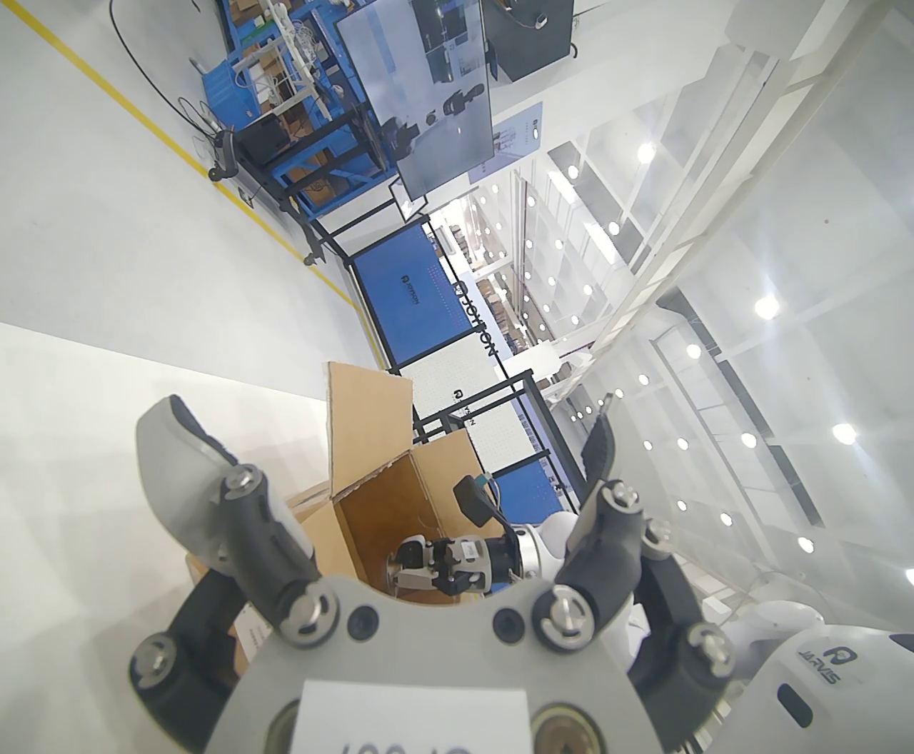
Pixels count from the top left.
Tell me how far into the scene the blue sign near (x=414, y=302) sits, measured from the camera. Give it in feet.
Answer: The blue sign near (x=414, y=302) has a depth from the camera of 11.9 ft.
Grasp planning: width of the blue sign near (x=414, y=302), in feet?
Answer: The blue sign near (x=414, y=302) is roughly 2.8 ft across.
